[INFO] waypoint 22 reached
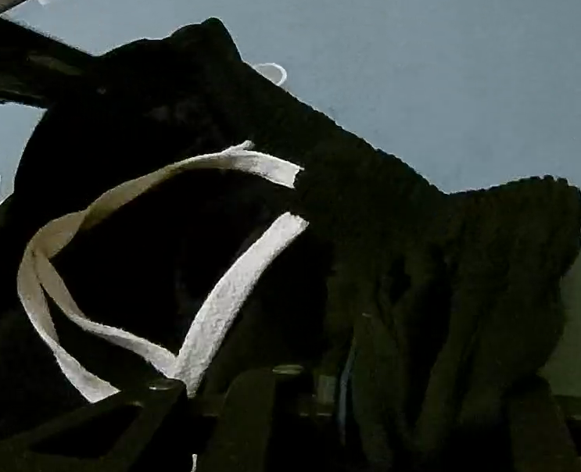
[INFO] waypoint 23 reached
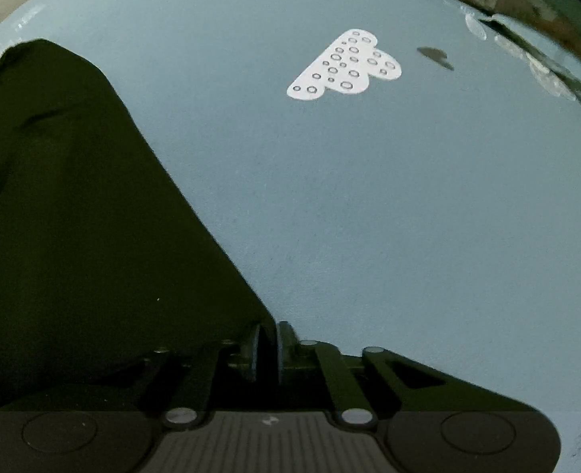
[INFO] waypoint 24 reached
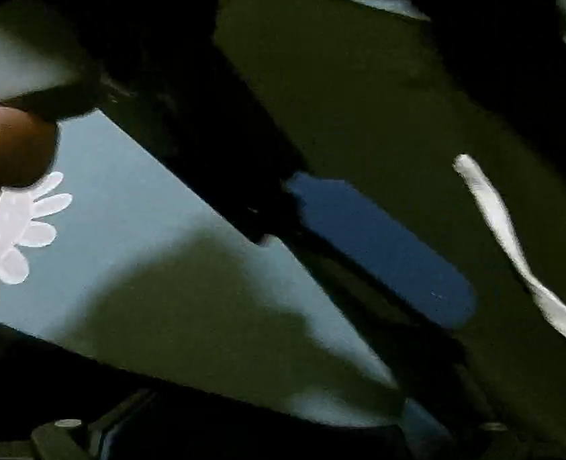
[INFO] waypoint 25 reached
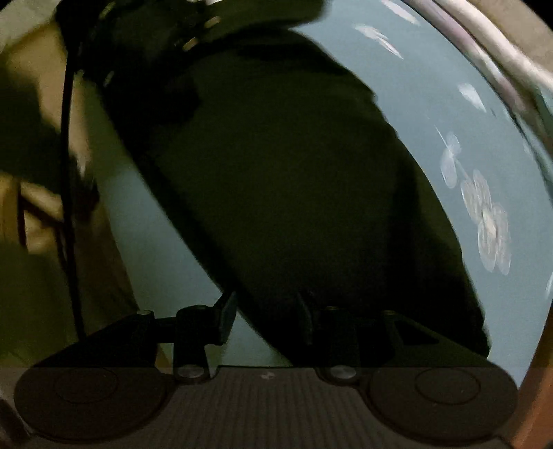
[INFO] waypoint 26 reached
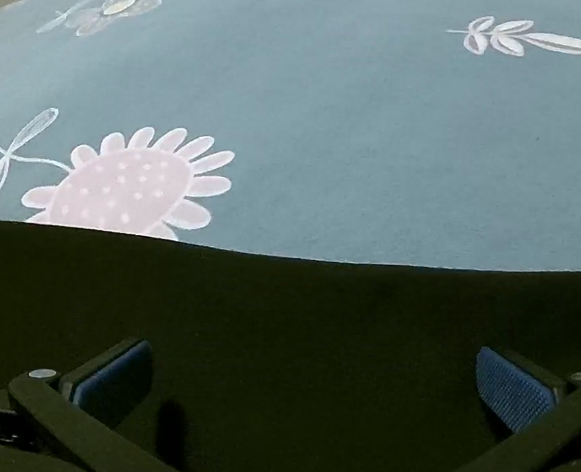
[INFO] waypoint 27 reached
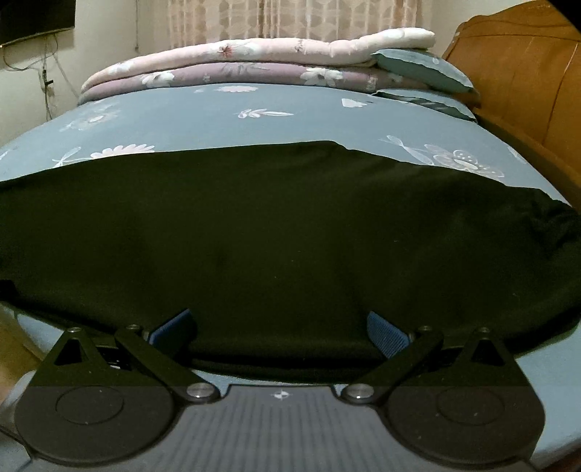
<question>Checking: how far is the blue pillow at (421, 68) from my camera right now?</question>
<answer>Estimated at 75.8 cm.</answer>
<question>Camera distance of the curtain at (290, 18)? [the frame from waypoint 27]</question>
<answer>175.4 cm from the camera.</answer>
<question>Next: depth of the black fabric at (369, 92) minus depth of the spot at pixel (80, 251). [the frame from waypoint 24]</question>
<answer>by 6.3 cm</answer>
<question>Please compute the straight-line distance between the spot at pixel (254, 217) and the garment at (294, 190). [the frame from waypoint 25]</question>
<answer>Estimated: 3.5 cm.</answer>
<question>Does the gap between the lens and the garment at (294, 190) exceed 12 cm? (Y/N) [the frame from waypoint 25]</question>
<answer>Y.</answer>
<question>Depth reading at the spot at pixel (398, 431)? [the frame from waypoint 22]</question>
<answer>Its depth is about 9.4 cm.</answer>
